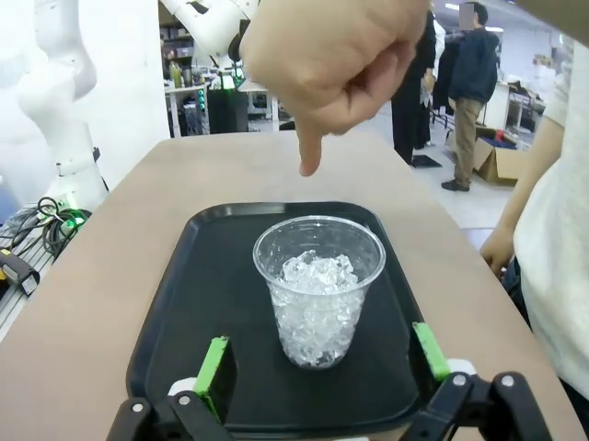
### does the camera sit more than 60 cm from pixel 69,339
no

### does the camera sit more than 100 cm from pixel 150,44
yes

### does the camera sit more than 100 cm from pixel 155,82
yes

### does the camera sit more than 40 cm from pixel 58,356
no

### does the camera sit more than 80 cm from pixel 348,202
no

### does the camera sit more than 100 cm from pixel 484,190
yes

